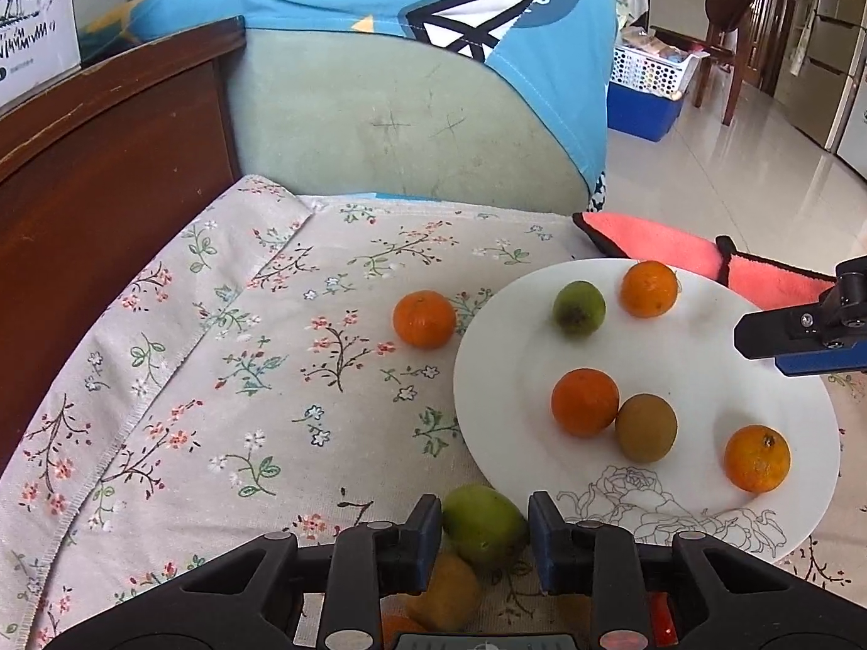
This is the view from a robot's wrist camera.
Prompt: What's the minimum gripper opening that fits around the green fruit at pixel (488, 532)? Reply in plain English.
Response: Approximately 3.1 cm.

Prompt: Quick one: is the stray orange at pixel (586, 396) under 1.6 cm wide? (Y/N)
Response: N.

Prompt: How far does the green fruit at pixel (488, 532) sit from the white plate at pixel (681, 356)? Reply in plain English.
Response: Just about 16.2 cm.

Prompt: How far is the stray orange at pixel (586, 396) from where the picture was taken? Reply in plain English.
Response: I'd estimate 19.4 cm.

